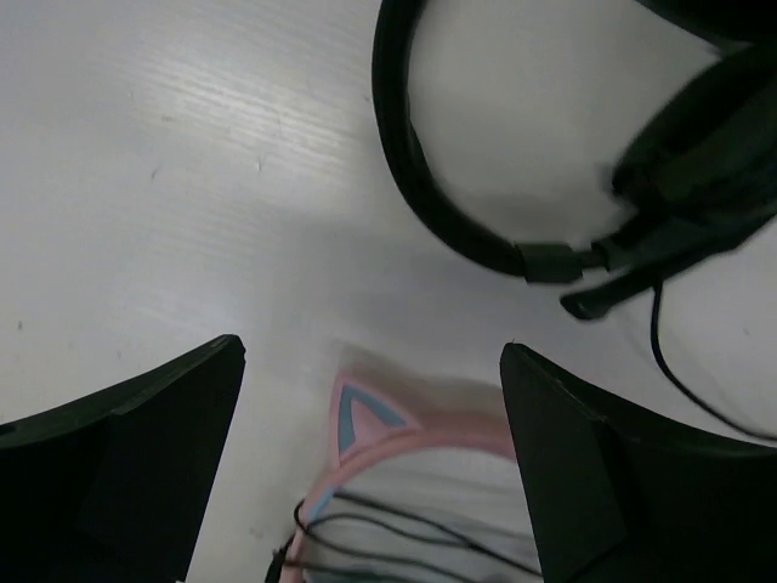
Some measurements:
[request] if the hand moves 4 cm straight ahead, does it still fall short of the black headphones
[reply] yes
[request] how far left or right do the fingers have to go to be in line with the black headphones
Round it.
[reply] right: 12 cm
